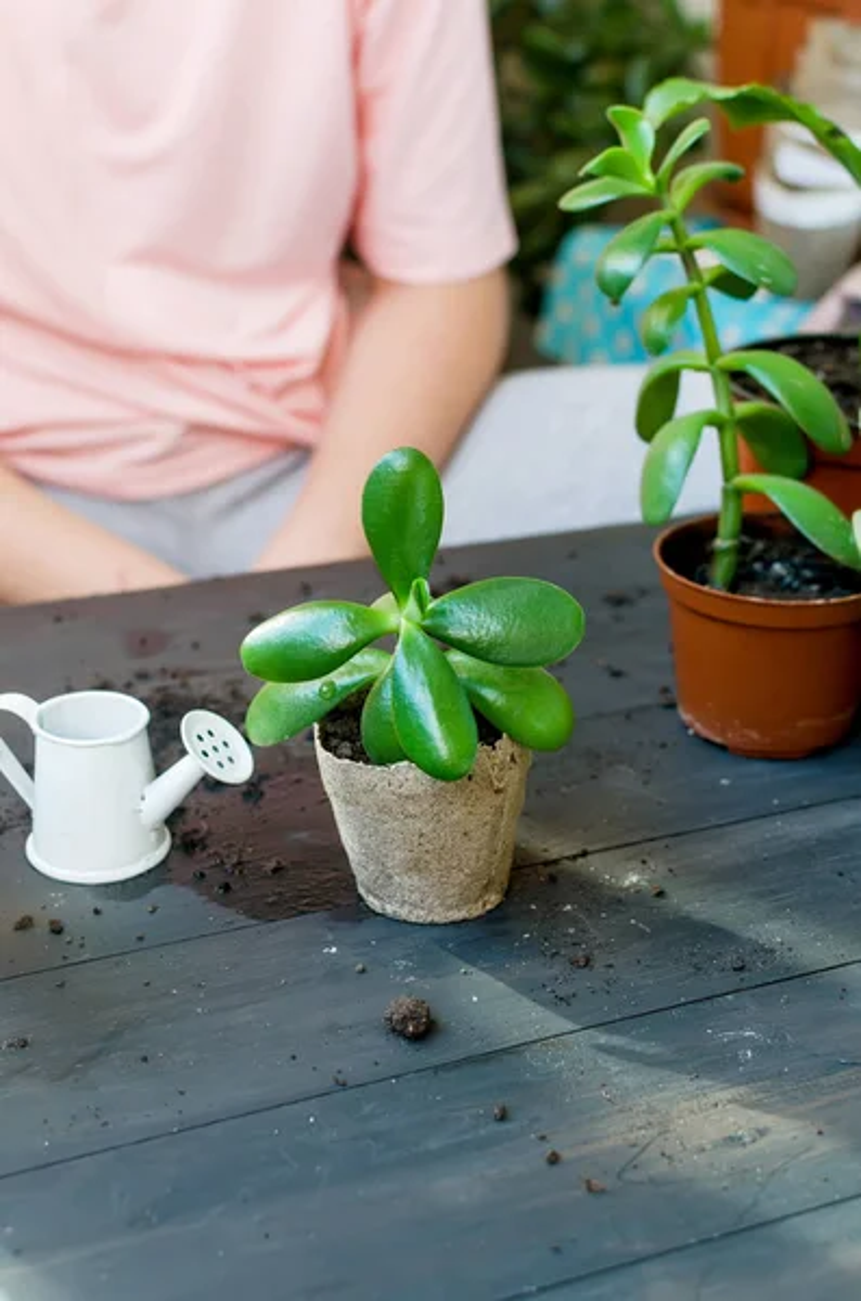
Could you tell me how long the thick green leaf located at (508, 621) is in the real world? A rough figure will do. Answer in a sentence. My estimate is 5 cm.
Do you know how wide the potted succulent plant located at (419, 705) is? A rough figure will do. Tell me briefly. Looks like 9 cm.
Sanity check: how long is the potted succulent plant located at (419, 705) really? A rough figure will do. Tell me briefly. 14 cm end to end.
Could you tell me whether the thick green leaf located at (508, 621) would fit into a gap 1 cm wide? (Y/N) N
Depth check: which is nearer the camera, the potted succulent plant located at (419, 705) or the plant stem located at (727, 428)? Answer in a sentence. The potted succulent plant is the nearer one.
